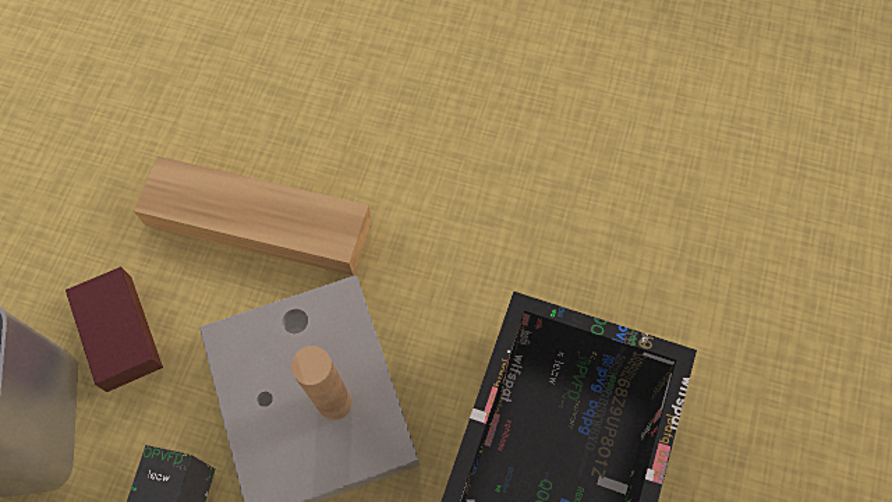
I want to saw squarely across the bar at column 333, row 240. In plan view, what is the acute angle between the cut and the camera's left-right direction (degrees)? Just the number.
72
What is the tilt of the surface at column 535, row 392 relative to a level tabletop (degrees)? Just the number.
0
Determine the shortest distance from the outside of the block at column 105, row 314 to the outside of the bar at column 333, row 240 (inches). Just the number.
1.1
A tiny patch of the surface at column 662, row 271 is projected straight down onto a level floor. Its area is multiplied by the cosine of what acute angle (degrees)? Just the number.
0
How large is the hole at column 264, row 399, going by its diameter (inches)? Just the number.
0.3
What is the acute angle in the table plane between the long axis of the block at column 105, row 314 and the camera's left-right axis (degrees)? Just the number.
65
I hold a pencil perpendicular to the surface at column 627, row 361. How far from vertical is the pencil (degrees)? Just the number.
90
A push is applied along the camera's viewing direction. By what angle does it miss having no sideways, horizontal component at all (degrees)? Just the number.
22
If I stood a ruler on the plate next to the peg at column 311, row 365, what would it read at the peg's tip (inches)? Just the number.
2.6
